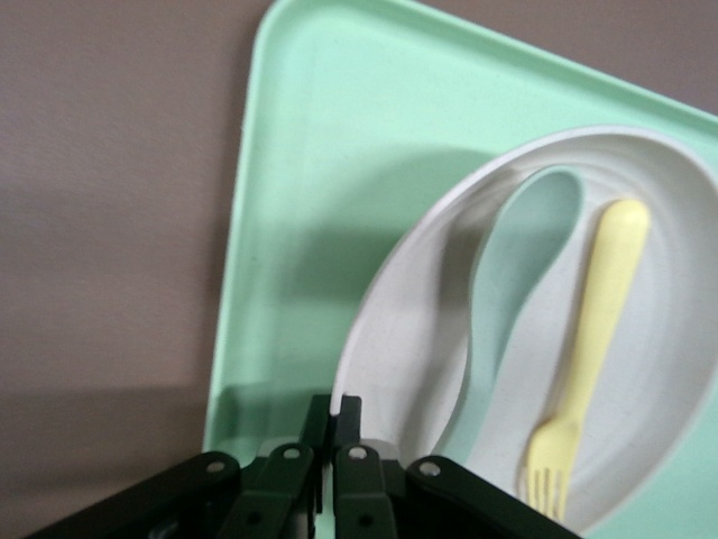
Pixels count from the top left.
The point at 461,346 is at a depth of 17.4 centimeters.
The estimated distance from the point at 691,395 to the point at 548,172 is 13.6 centimeters.
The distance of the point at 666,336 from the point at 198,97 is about 22.5 centimeters.
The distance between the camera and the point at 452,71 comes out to 18.0 centimeters.
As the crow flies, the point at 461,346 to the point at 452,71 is 11.3 centimeters.
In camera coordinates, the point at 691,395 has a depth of 19.9 centimeters.
